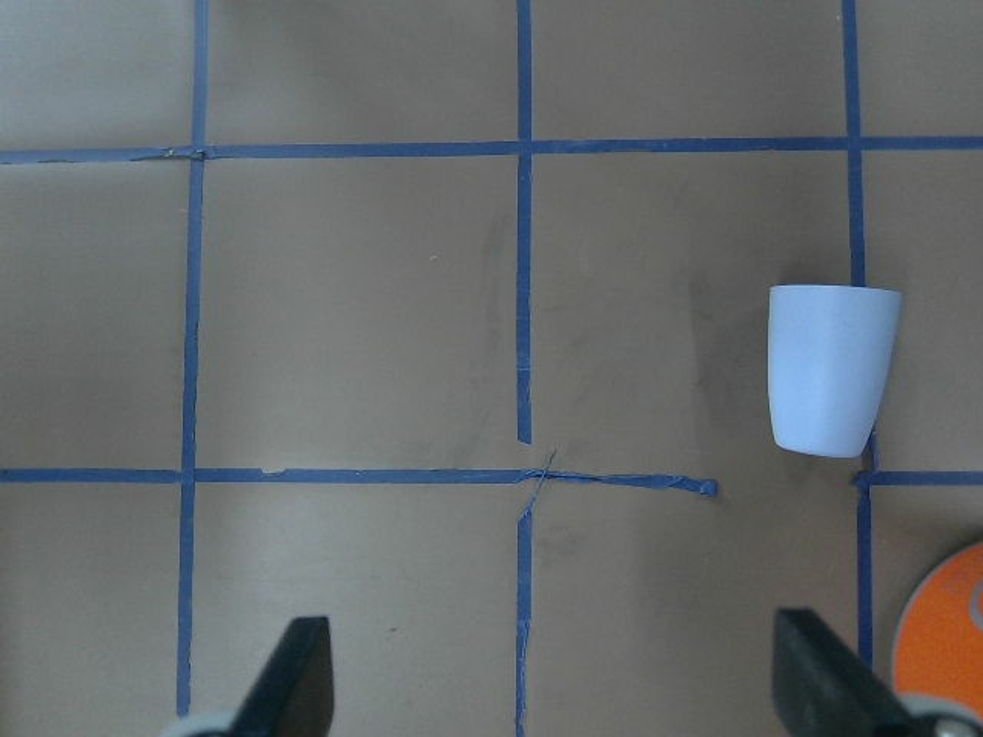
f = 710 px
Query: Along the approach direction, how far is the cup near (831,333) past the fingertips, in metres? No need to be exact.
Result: 0.29 metres.
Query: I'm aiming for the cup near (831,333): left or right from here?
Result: Right.
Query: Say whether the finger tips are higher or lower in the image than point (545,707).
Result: Higher.
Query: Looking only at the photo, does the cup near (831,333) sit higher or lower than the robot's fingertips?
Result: Higher.
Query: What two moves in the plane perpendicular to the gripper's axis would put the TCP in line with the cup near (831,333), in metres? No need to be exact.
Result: Right 0.19 metres, then up 0.05 metres.
